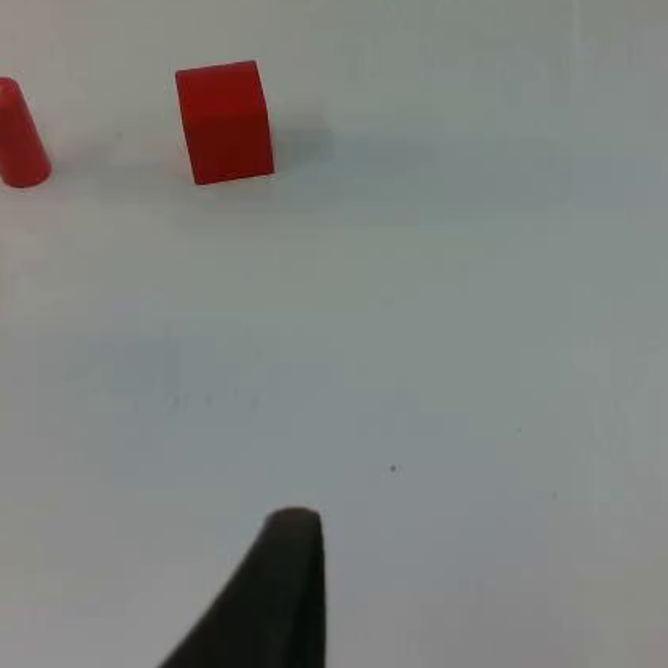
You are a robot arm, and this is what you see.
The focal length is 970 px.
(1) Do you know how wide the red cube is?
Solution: 4.7 centimetres.
